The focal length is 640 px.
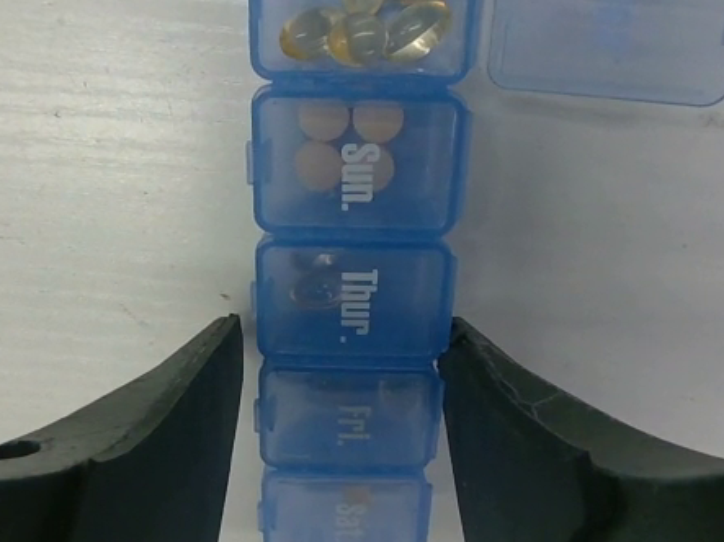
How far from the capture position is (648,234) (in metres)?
0.15

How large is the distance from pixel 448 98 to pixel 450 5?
1.5 centimetres

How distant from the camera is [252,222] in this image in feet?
0.47

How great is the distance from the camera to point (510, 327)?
15.6 cm

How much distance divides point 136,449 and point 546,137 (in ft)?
0.34

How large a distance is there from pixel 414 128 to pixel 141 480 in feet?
0.24

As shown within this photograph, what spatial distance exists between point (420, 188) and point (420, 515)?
0.08 meters

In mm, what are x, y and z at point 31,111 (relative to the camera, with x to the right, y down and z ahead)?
(-69, -33, 130)

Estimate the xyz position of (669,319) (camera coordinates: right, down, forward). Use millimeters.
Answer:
(75, 12, 156)

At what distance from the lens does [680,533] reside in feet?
0.16

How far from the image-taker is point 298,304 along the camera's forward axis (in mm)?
126

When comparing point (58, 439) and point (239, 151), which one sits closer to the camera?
point (58, 439)

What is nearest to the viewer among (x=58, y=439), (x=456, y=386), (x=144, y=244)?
(x=58, y=439)

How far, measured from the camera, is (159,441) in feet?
0.27

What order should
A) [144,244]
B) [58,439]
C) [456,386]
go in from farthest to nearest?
1. [144,244]
2. [456,386]
3. [58,439]

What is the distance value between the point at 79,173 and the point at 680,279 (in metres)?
0.14

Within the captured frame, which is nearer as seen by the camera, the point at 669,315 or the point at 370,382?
the point at 370,382

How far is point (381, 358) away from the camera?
13.2 centimetres

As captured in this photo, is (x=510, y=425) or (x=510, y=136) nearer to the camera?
(x=510, y=425)

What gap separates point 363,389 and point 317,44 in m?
0.07

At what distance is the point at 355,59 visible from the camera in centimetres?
11.0

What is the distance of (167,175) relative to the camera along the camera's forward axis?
0.14 m

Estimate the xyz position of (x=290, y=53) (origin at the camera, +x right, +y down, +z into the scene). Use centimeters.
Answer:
(-1.2, -3.8, 10.9)
